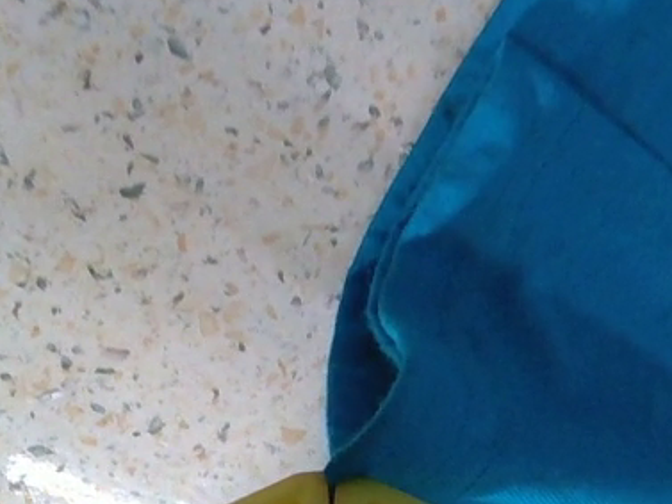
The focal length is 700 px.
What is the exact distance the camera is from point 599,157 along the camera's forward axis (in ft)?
0.479

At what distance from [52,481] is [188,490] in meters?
0.026

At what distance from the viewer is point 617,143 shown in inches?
5.78

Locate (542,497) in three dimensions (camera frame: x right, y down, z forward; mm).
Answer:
(47, 56, 158)

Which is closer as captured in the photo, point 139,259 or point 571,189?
point 139,259

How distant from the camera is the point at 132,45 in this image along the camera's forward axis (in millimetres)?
116

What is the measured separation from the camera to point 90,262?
12.2 centimetres

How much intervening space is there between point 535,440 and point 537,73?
0.259 feet

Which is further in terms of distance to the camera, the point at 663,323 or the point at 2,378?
the point at 663,323

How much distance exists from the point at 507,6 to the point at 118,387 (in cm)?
10.4

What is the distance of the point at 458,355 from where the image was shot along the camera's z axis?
0.142m

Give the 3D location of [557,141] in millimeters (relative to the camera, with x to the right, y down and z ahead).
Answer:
(45, -22, 141)

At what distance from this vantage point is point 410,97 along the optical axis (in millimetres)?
134

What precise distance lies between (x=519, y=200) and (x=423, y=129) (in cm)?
2.5

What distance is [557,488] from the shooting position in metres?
0.159

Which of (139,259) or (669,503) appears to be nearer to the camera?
(139,259)

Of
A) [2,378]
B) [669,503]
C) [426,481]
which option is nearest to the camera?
[2,378]

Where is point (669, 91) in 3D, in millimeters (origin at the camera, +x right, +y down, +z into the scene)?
(71, -34, 149)

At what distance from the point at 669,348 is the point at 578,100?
6.5 cm

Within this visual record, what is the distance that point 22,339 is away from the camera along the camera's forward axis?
0.397ft

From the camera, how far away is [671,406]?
167mm

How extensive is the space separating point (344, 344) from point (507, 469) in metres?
0.049

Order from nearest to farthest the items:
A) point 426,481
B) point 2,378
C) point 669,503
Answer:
point 2,378
point 426,481
point 669,503
